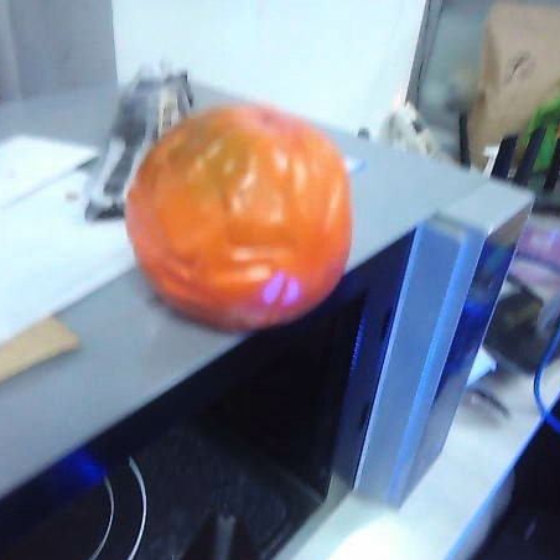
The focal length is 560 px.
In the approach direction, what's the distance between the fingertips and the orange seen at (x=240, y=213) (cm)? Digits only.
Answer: 8.9
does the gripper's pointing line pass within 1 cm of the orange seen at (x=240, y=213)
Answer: no
